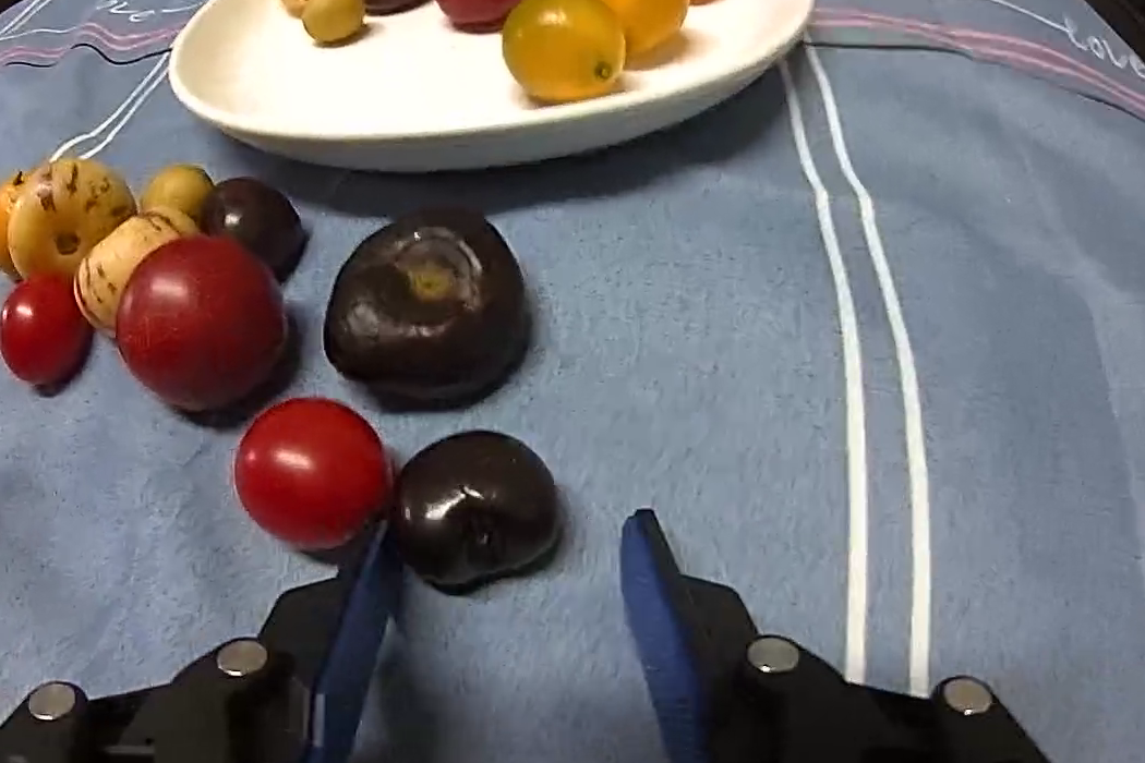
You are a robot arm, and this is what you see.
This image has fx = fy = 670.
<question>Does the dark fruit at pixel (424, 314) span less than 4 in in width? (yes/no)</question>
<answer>Yes.</answer>
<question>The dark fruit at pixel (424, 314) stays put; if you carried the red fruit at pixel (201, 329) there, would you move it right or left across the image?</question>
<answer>Right.</answer>
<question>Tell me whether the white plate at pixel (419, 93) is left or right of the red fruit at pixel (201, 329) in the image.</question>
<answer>Right.</answer>
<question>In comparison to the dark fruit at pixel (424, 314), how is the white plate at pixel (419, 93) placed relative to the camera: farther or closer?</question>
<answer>Farther.</answer>
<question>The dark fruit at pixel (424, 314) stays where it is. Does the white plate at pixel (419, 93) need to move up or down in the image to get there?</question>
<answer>Down.</answer>
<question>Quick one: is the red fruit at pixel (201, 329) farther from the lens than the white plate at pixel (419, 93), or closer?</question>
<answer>Closer.</answer>
